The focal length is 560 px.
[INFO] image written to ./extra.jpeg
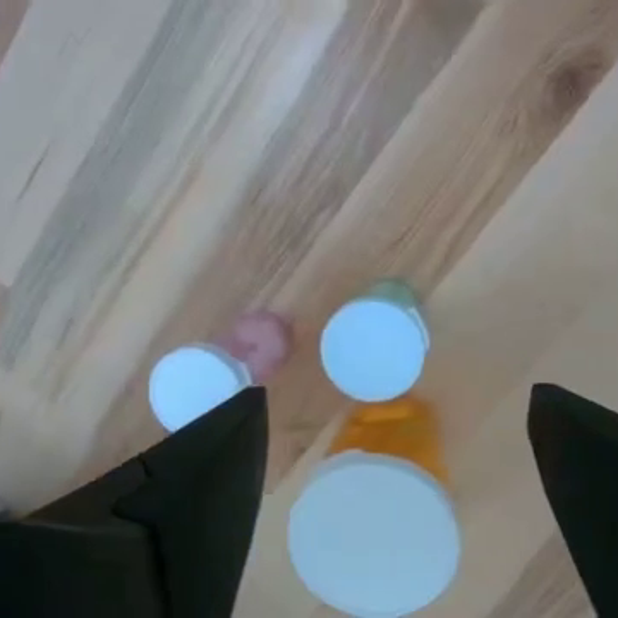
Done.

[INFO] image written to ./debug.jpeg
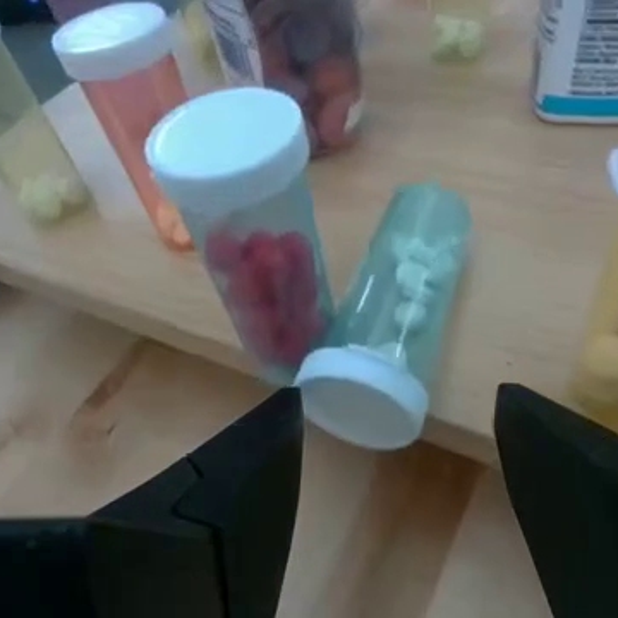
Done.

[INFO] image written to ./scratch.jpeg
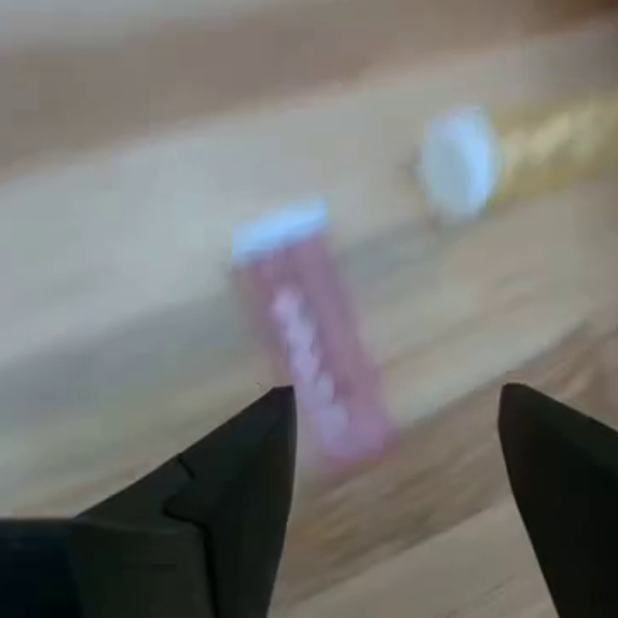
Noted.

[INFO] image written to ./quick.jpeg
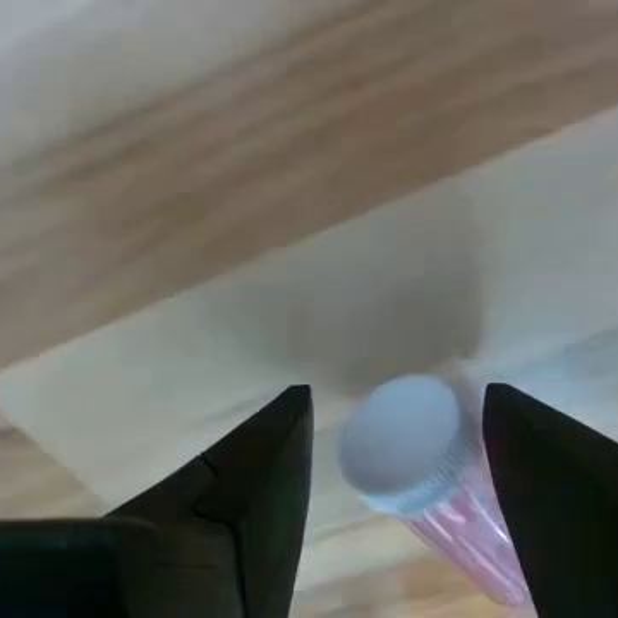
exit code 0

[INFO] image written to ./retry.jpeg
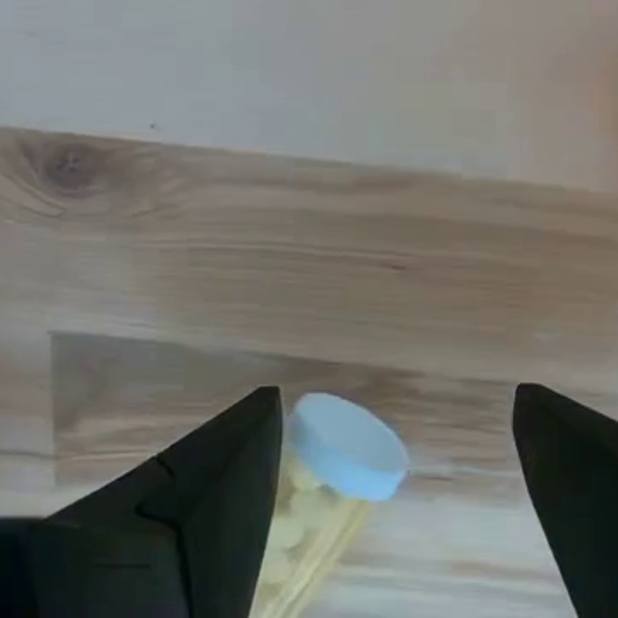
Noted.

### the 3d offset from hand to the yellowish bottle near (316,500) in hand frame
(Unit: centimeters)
Left: 1.7 centimetres, down: 3.0 centimetres, forward: 1.1 centimetres.

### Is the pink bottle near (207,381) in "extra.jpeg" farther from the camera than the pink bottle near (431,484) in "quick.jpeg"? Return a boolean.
True

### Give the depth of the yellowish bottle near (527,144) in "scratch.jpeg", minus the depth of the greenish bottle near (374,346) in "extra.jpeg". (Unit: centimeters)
3.5 centimetres.

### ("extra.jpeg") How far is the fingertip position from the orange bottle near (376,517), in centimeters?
Around 4.7 centimetres.

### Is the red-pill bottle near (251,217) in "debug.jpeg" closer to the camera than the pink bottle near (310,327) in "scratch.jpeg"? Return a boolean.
True

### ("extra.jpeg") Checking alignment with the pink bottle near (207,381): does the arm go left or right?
Left.

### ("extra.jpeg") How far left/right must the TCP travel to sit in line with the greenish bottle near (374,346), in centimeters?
Left: 0.3 centimetres.

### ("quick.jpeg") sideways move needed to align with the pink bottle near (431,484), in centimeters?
Right: 0.5 centimetres.

